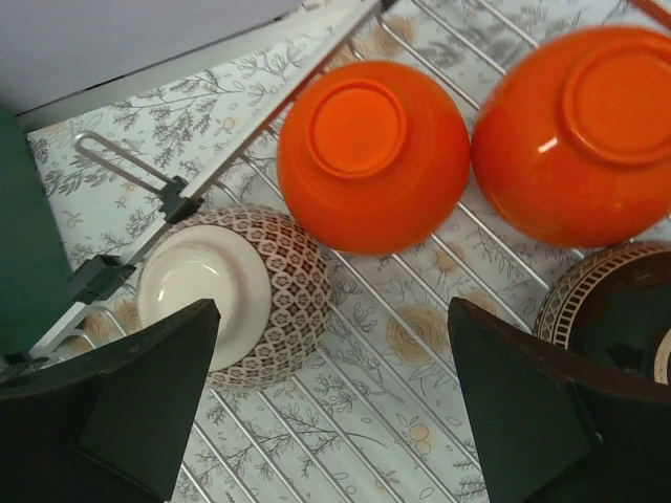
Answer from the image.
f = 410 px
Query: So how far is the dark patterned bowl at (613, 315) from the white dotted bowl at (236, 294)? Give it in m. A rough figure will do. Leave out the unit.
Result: 0.16
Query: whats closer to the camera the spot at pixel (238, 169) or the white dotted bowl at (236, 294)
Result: white dotted bowl at (236, 294)
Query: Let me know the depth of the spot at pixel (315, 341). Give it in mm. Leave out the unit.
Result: 236
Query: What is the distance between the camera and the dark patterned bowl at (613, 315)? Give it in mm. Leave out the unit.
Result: 171
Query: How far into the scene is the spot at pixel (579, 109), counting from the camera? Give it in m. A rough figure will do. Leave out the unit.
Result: 0.16
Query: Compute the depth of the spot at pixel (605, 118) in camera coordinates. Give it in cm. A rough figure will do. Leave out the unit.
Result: 16
